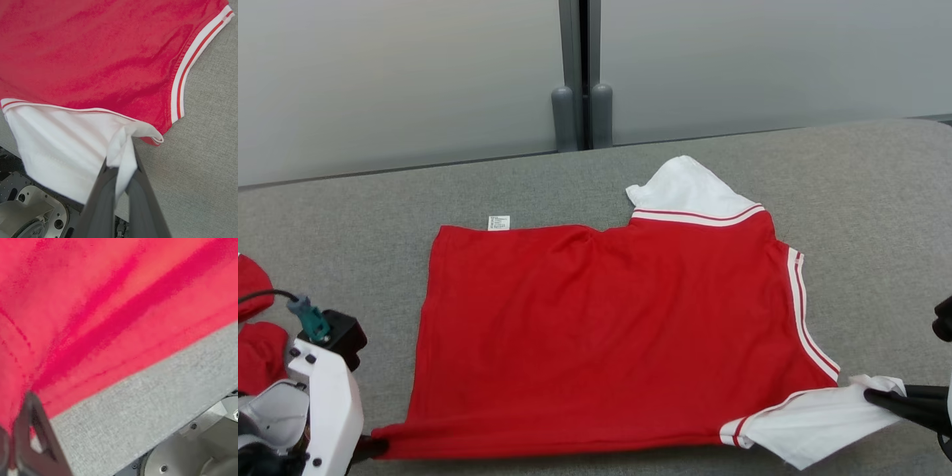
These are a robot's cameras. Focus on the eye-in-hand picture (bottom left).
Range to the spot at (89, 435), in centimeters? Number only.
20
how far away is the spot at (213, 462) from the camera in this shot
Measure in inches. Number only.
17
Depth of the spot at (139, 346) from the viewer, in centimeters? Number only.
19
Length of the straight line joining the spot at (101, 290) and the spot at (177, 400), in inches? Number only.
3
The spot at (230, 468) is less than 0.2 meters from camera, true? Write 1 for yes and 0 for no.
0
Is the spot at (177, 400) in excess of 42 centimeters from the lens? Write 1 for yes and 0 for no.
0
